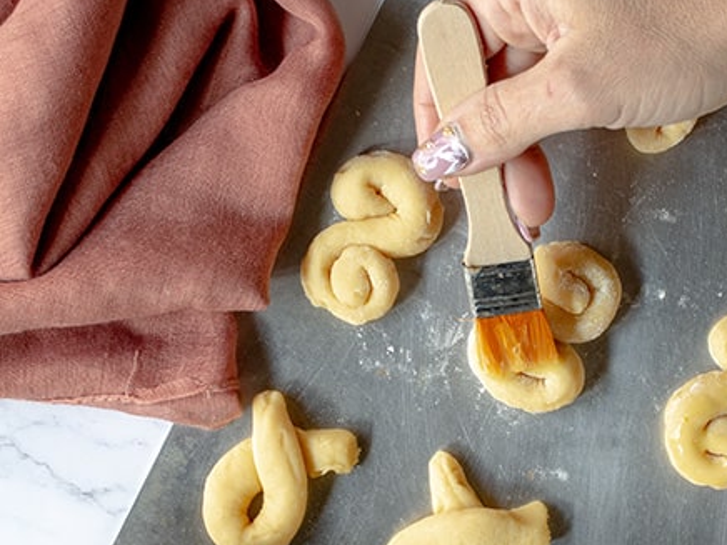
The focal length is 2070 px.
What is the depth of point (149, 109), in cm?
90.8
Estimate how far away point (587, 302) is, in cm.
93.1
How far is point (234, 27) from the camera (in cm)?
92.3
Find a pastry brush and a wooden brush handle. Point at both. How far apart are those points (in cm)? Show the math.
Pastry brush: pixel (487, 209), depth: about 88.2 cm
Wooden brush handle: pixel (447, 92), depth: about 86.4 cm
Difference across the image: about 5.1 cm
Depth difference = 88.2 - 86.4 = 1.8 cm
Distance = sqrt(difference across the image^2 + depth difference^2) = sqrt(5.1^2 + 1.8^2) = 5.4 cm
